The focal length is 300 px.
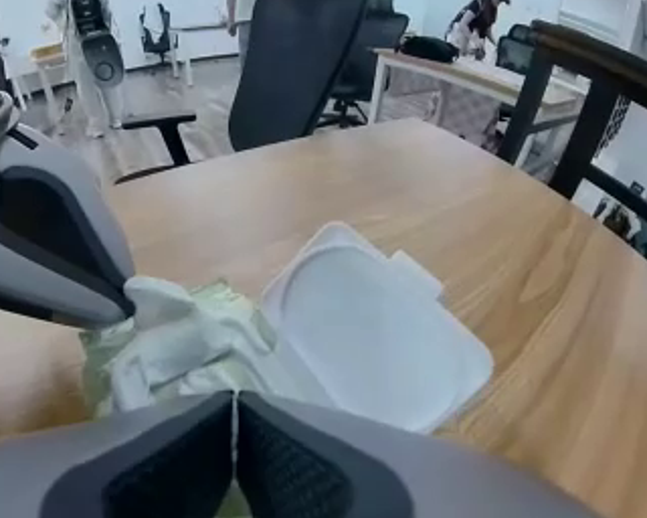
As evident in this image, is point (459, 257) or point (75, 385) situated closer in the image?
point (75, 385)

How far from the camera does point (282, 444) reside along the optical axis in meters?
0.08

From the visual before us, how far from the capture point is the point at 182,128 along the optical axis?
2.39 meters

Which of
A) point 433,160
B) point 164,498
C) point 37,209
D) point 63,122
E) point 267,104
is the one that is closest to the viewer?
point 164,498

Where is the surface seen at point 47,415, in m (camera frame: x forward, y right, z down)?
(0.131, -0.166, 0.106)

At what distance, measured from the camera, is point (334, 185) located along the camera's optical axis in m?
0.38

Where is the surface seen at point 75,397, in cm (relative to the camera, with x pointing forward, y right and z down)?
(14.6, -15.3, 9.4)

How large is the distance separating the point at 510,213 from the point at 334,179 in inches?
9.45

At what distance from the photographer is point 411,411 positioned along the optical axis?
0.372ft

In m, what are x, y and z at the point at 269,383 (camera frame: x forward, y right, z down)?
(0.124, -0.021, 0.053)

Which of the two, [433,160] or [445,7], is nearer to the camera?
[433,160]

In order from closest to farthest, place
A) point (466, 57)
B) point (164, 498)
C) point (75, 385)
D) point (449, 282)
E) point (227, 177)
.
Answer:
point (164, 498)
point (75, 385)
point (449, 282)
point (227, 177)
point (466, 57)

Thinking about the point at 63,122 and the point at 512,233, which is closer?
the point at 512,233

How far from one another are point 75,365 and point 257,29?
0.92 meters

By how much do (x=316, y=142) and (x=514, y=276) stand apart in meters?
0.33

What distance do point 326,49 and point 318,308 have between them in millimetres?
573

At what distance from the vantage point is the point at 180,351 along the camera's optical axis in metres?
0.12

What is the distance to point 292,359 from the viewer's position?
0.13m

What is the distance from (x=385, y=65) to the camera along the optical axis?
1.64m

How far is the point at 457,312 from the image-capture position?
26.0 cm

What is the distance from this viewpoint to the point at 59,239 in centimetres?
11.5

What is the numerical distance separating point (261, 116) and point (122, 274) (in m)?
0.72

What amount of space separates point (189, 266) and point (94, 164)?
231.1 centimetres
